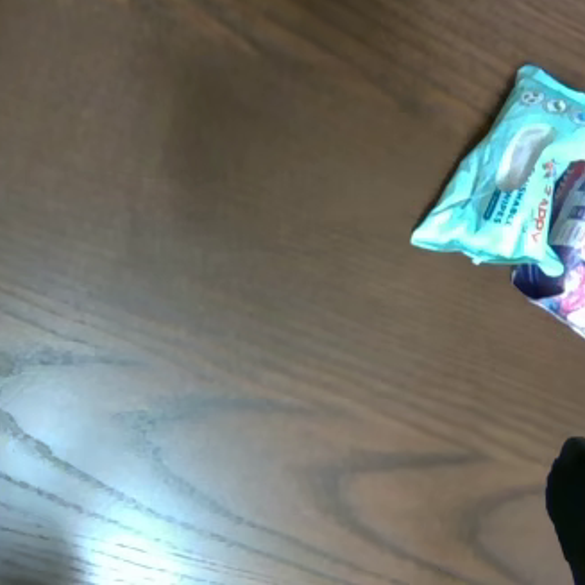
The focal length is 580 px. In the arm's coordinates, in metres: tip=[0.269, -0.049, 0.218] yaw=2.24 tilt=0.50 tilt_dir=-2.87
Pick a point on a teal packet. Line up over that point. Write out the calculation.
Teal packet: pixel (555, 129)
Where the gripper would land: (181, 324)
Error right in the picture ≈ 0.192 m
Error up in the picture ≈ 0.106 m
Picture right, in the arm's axes = (cos(yaw), sin(yaw)) = (cos(2.24), sin(2.24)) = (-0.620, 0.784)
Picture up, in the arm's axes = (-sin(yaw), cos(yaw)) = (-0.784, -0.620)
Move = error right × picture right + error up × picture up = 0.192 × (-0.620, 0.784) + 0.106 × (-0.784, -0.620) = (-0.202, 0.085) m
Target = tip + move = (0.269, -0.049) + (-0.202, 0.085) = (0.067, 0.036) m
Length of the move = √((-0.202)² + 0.085²) = 0.219 m
Lined up before the move (within 0.02 m)? 0.219 ≥ 0.02, so no
